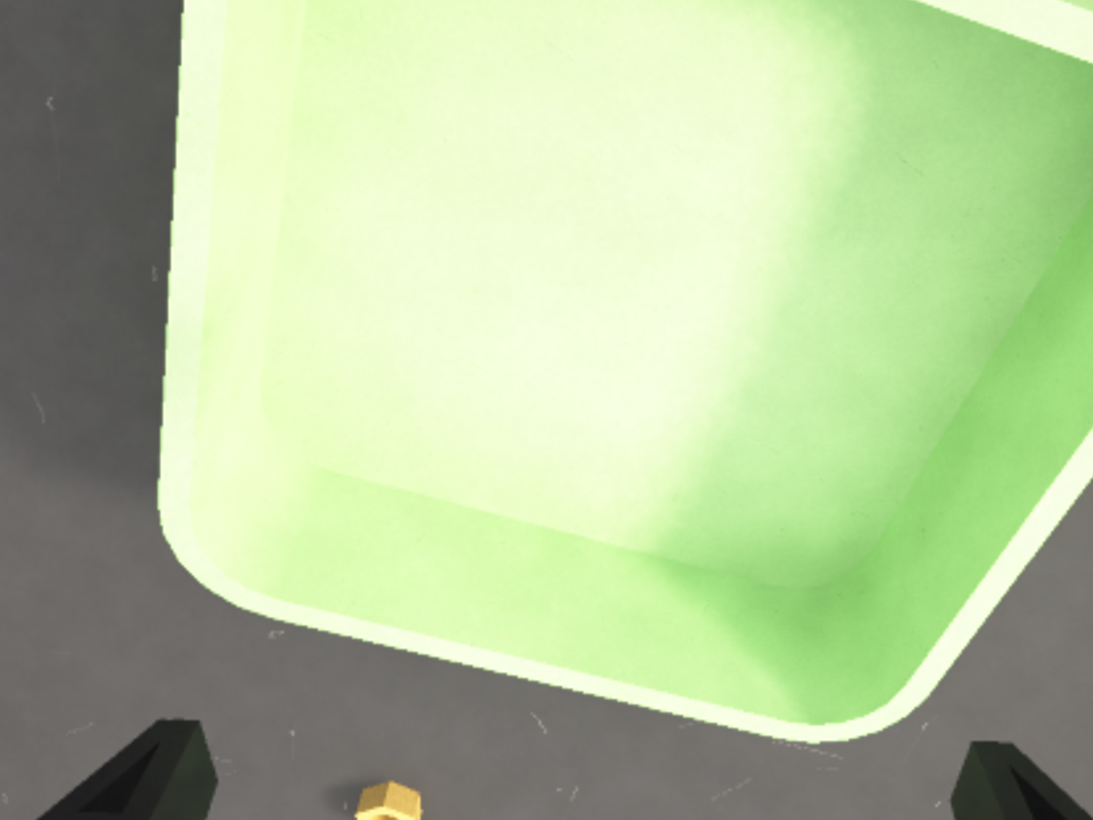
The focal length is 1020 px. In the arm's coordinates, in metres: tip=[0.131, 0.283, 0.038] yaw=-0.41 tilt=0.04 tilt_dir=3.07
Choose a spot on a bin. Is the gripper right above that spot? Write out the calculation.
Bin: at (655, 248)
Spot straight below the gripper: (621, 266)
Error right in the picture ~ 0.008 m
Error up in the picture ~ 0.005 m
Picture right, in the arm's axes = (cos(yaw), sin(yaw)) = (cos(-0.41), sin(-0.41)) = (0.917, -0.399)
Picture up, in the arm's axes = (-sin(yaw), cos(yaw)) = (0.399, 0.917)
Move = error right * picture right + error up * picture up = 0.008 * (0.917, -0.399) + 0.005 * (0.399, 0.917) = (0.009, 0.001) m
New position = tip + move = (0.131, 0.283) + (0.009, 0.001) = (0.140, 0.284) m
Length of the move = sqrt(0.009**2 + 0.001**2) = 0.009 m
Lined up (within 0.02 m)? 0.009 < 0.02, so yes
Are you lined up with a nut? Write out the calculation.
Nut: at (390, 813)
Spot straight below the gripper: (621, 266)
Error right in the picture ~ -0.070 m
Error up in the picture ~ -0.198 m
Picture right, in the arm's axes = (cos(yaw), sin(yaw)) = (cos(-0.41), sin(-0.41)) = (0.917, -0.399)
Picture up, in the arm's axes = (-sin(yaw), cos(yaw)) = (0.399, 0.917)
Move = error right * picture right + error up * picture up = -0.070 * (0.917, -0.399) + (-0.198) * (0.399, 0.917) = (-0.143, -0.154) m
New position = tip + move = (0.131, 0.283) + (-0.143, -0.154) = (-0.012, 0.129) m
Length of the move = sqrt((-0.143)**2 + (-0.154)**2) = 0.210 m
Lined up (within 0.02 m)? 0.210 >= 0.02, so no
